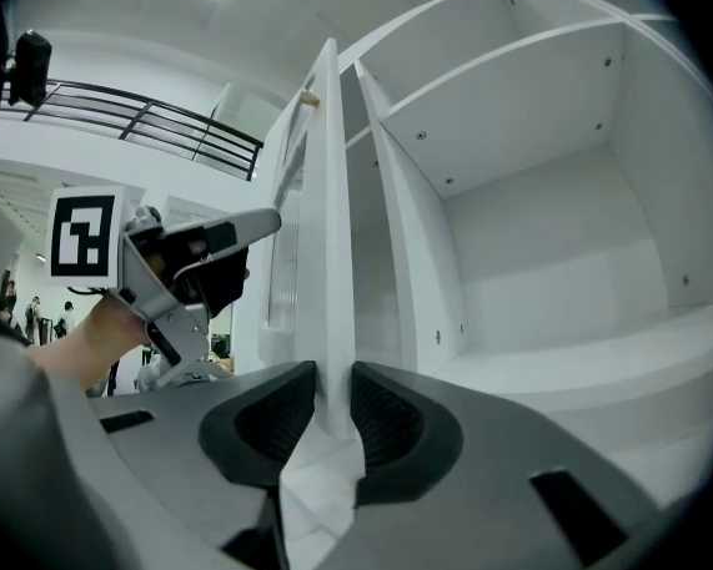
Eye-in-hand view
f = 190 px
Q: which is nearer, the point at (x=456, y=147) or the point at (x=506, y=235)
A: the point at (x=456, y=147)
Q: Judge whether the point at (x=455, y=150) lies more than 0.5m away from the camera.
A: no
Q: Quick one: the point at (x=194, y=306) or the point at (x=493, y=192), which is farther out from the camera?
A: the point at (x=493, y=192)
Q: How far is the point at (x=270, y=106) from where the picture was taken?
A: about 2.133m
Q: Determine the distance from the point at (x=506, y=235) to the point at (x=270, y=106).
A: about 3.754m
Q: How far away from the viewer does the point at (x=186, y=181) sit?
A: about 1.112m
